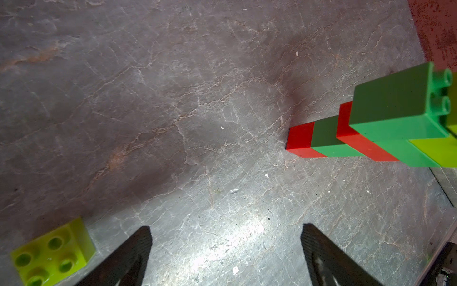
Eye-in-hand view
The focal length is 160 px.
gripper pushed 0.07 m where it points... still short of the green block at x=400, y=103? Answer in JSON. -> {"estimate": false}
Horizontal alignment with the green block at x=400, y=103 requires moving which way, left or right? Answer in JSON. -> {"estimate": "right"}
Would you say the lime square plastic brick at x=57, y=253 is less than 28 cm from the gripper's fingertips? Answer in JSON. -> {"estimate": true}
